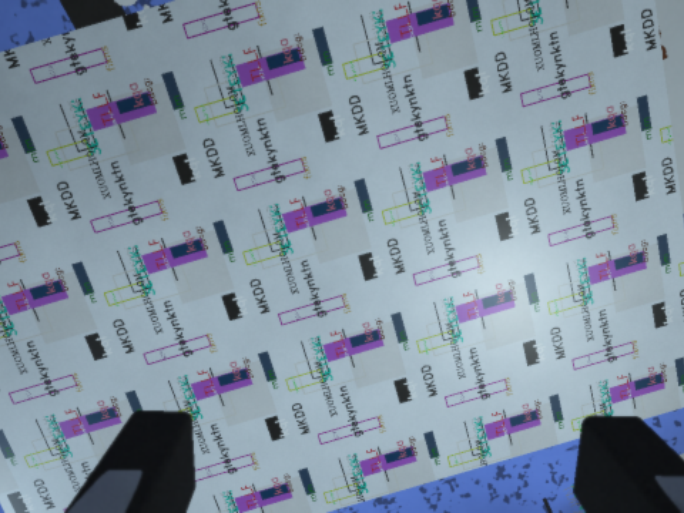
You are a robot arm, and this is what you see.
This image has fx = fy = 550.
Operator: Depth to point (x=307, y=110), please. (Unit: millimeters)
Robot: 200 mm
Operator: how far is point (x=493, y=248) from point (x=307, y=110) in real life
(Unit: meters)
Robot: 0.089 m
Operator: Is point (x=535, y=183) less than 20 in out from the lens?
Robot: yes
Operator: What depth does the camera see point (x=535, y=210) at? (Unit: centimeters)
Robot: 21.6 cm
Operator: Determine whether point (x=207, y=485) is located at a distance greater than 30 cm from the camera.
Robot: no
